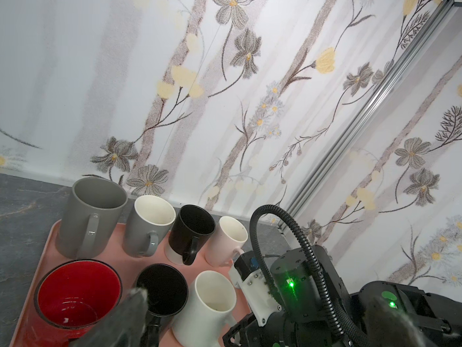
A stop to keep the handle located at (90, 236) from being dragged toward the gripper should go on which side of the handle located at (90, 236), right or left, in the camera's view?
right
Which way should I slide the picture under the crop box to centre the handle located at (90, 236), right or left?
right
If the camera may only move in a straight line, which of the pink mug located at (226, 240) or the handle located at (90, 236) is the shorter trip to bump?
the handle
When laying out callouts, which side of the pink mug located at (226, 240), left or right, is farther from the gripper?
left
